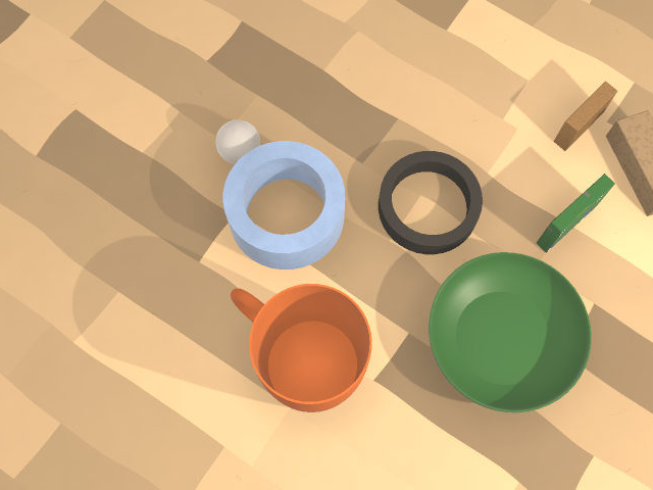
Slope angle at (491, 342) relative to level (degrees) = 0
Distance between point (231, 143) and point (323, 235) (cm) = 13.0
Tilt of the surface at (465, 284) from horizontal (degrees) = 35
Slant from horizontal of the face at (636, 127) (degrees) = 0
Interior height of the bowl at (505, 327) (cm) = 3.1
